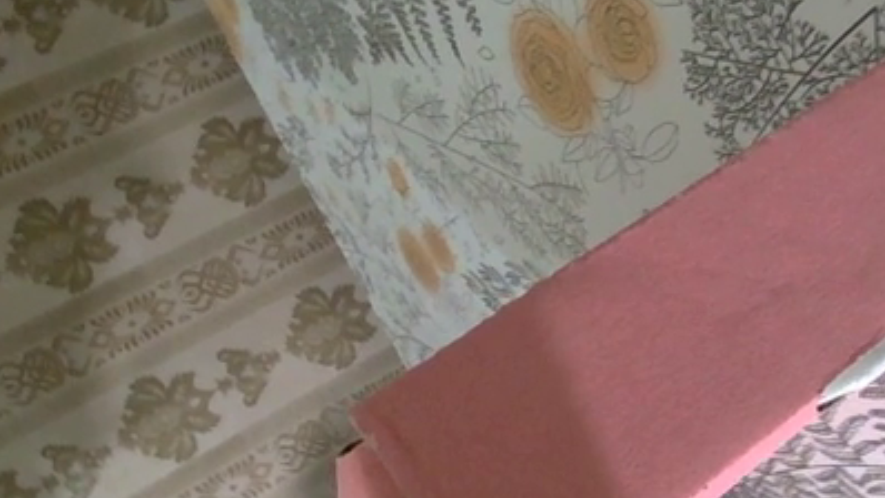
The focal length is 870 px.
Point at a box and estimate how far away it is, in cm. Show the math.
Pixel: (757, 330)
Opposite edges: (661, 209), (818, 399)
Apparent size = √((818 − 661)² + (399 − 209)²) = 246 px
Actual size ≈ 2.8 cm
Distance from the camera = focal length × actual size / apparent size = 870 × 2.8 / 246 = 9.9 cm
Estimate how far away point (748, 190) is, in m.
0.104
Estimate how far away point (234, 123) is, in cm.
64.4
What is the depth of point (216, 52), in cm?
63.7
